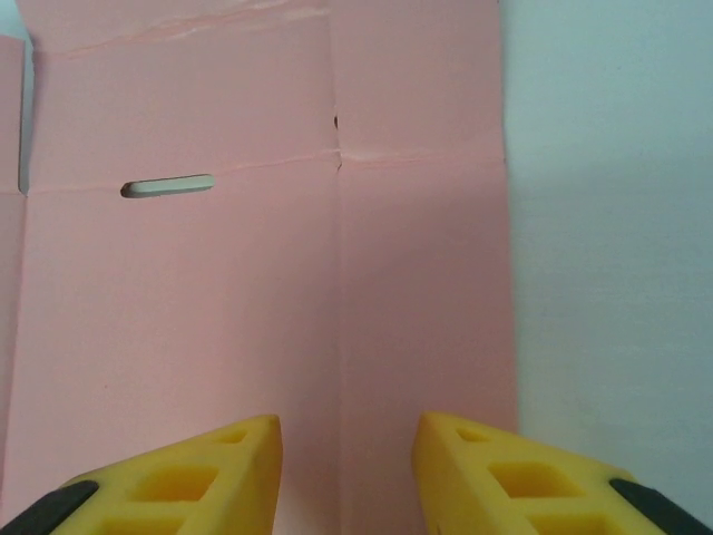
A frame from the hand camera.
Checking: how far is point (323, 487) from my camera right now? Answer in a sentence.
Point (323, 487) sits 9.4 cm from the camera.
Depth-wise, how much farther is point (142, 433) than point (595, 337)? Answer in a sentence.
With point (595, 337) set to zero depth, point (142, 433) sits at 2.5 cm.
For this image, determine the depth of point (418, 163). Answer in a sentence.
Relative to the camera, point (418, 163) sits at a depth of 9.7 cm.
